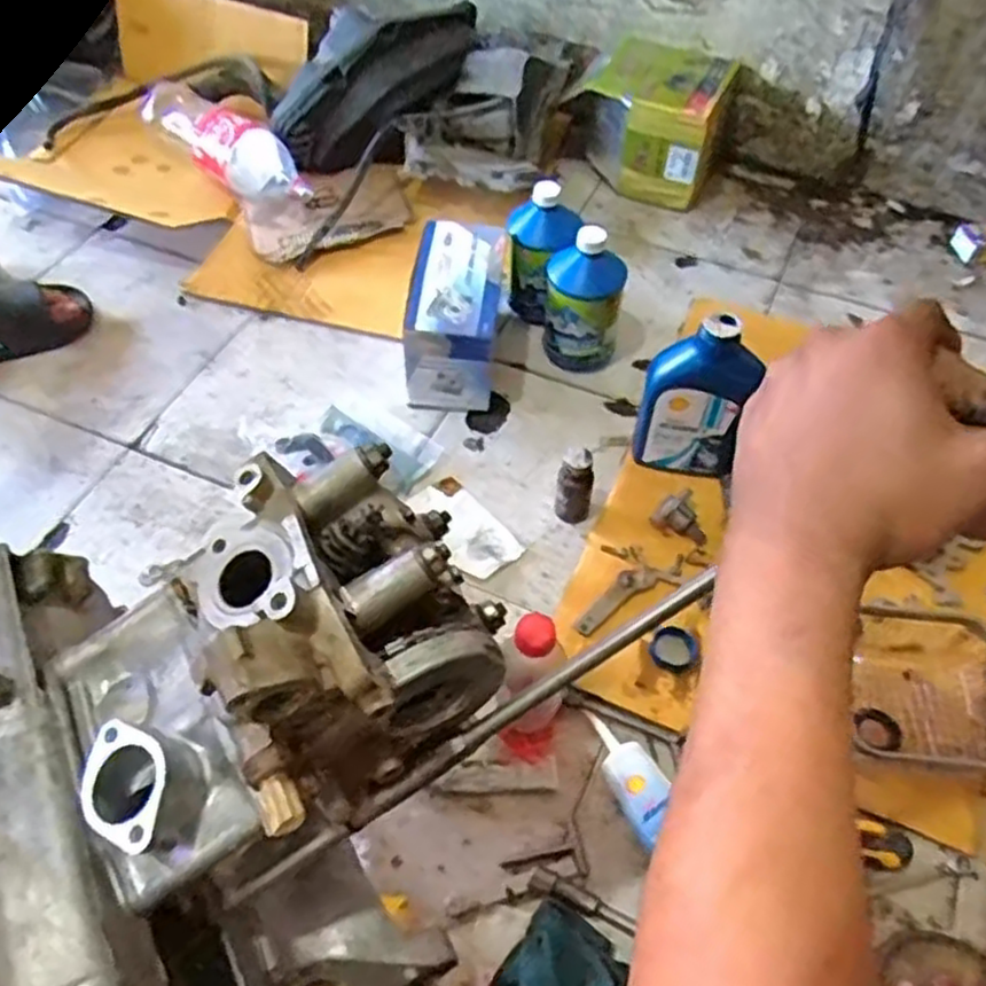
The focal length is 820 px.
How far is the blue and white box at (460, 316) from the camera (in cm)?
96.3
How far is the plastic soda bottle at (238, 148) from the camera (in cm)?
119.1
